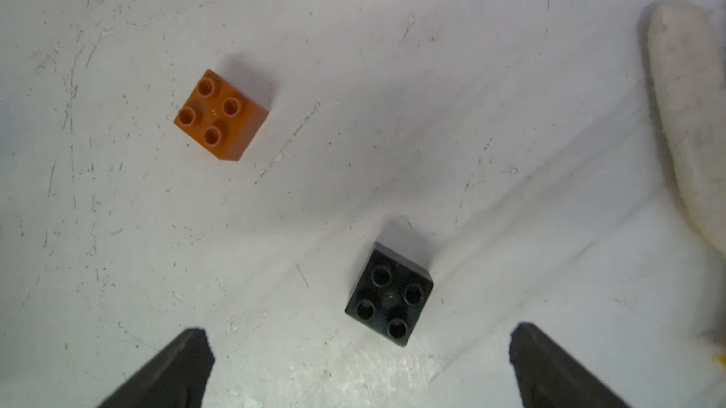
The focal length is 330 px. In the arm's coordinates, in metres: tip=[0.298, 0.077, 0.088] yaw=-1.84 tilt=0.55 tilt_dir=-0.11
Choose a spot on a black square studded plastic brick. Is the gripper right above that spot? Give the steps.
Black square studded plastic brick: at (388, 299)
Going straight down, the gripper lands at: (369, 285)
Error right in the image ≈ 0.010 m
Error up in the image ≈ -0.006 m
Image right, in the arm's axes = (cos(yaw), sin(yaw)) = (cos(-1.84), sin(-1.84)) = (-0.266, -0.964)
Image up, in the arm's axes = (-sin(yaw), cos(yaw)) = (0.964, -0.266)
Move = error right × image right + error up × image up = 0.010 × (-0.266, -0.964) + (-0.006) × (0.964, -0.266) = (-0.008, -0.008) m
New position = tip + move = (0.298, 0.077) + (-0.008, -0.008) = (0.290, 0.069) m
Length of the move = √((-0.008)² + (-0.008)²) = 0.011 m
Lined up (within 0.02 m)? 0.011 < 0.02, so yes
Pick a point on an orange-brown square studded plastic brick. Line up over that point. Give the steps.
Orange-brown square studded plastic brick: at (222, 118)
Going straight down, the gripper lands at: (369, 285)
Error right in the image ≈ -0.073 m
Error up in the image ≈ 0.074 m
Image right, in the arm's axes = (cos(yaw), sin(yaw)) = (cos(-1.84), sin(-1.84)) = (-0.266, -0.964)
Image up, in the arm's axes = (-sin(yaw), cos(yaw)) = (0.964, -0.266)
Move = error right × image right + error up × image up = -0.073 × (-0.266, -0.964) + 0.074 × (0.964, -0.266) = (0.091, 0.051) m
New position = tip + move = (0.298, 0.077) + (0.091, 0.051) = (0.389, 0.128) m
Length of the move = √(0.091² + 0.051²) = 0.104 m
Already lined up (within 0.02 m)? 0.104 ≥ 0.02, so no
